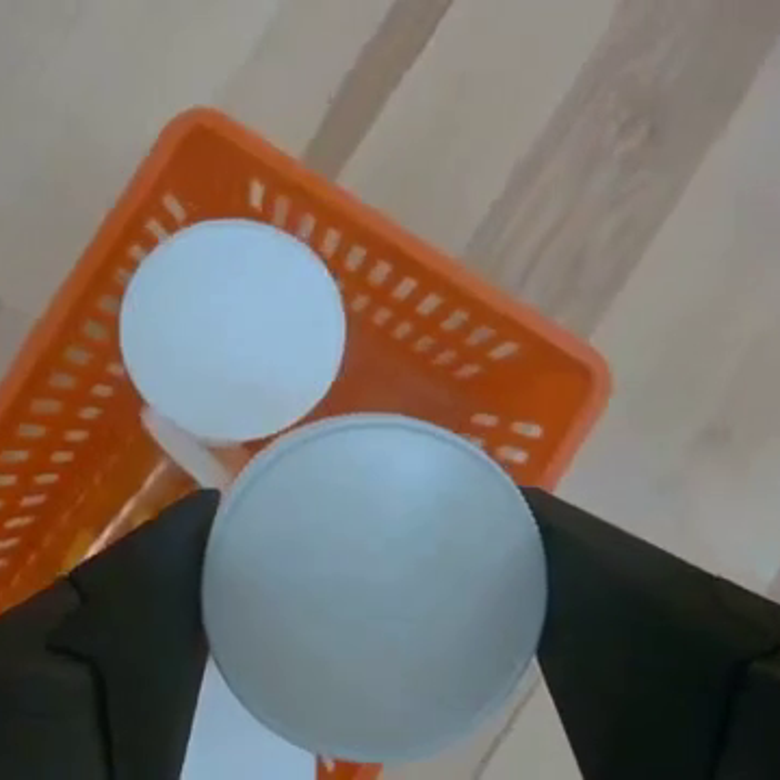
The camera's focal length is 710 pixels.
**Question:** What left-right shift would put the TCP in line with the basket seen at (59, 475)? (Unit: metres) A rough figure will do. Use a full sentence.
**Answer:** The lateral move that lines the hand up with the basket seen at (59, 475) is 0.08 metres to the left.

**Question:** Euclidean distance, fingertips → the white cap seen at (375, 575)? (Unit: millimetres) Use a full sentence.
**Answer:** Distance from the claw tips to the white cap seen at (375, 575) is estimated at 18 millimetres.

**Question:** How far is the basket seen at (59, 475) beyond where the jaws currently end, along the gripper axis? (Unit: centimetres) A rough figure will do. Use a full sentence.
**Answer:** Projected onto the approach axis, the distance from the fingertips to the basket seen at (59, 475) comes to 8 centimetres.

